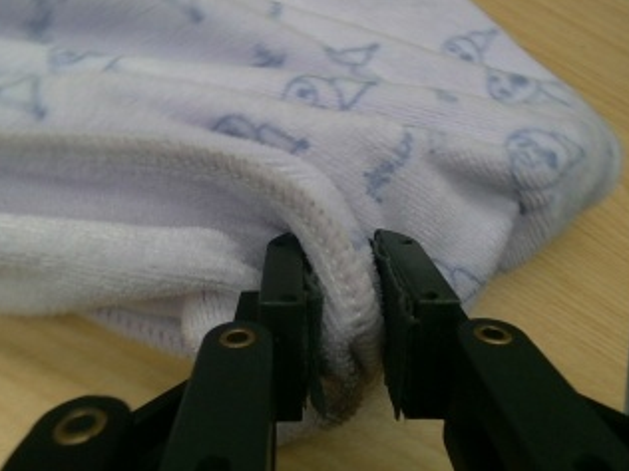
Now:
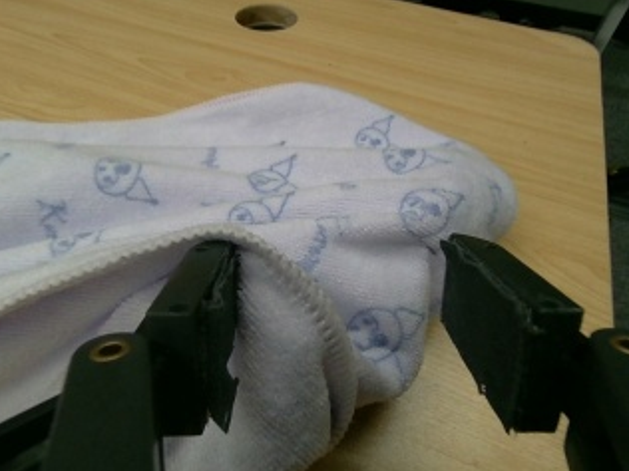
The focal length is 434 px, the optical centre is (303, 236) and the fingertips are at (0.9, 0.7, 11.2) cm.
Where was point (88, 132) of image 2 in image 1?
out of view
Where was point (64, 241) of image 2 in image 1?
[68, 52]
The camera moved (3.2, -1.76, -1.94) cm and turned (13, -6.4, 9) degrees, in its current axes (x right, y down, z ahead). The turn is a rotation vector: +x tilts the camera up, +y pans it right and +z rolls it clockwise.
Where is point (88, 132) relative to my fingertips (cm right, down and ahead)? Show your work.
In image 1: out of view, so can't triangulate
Estimated depth ≈ 22.2 cm
Right of the camera = (x - centre x) * depth / focal length = (88 - 303) * 22.2 / 434 = -11.0 cm
Down from the camera = (y - centre y) * depth / focal length = (132 - 236) * 22.2 / 434 = -5.3 cm
Offset = (right, down, depth) - fingertips = (-11.0, -5.3, 22.2) - (0.9, 0.7, 11.2) = (-11.9, -6.0, 11.0) cm
Would closing now pinch that exact spot? no
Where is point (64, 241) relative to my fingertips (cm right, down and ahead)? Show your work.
In image 1: (68, 52)
Lens distortion: small
Corrected for the turn = (68, 52) rotated by (-13, 6.4, -9) degrees = (123, 196)
Parallax in x = 123 - 64 = 59 px
Pixels from centre = 123 - 303 = -180 px
Depth = (focal length * move right - pixels from centre * move ahead) / parallax = (434 * 3.2 - (-180) * (-1.94)) / 59 = (1388.8 - 349.2) / 59 = 1039.6 / 59 = 17.6 cm
Right of the camera = (x - centre x) * depth / focal length = (64 - 303) * 17.6 / 434 = -9.7 cm
Down from the camera = (y - centre y) * depth / focal length = (241 - 236) * 17.6 / 434 = 0.2 cm
Offset = (right, down, depth) - fingertips = (-9.7, 0.2, 17.6) - (0.9, 0.7, 11.2) = (-10.6, -0.5, 6.4) cm
Would closing now pinch that exact spot? no
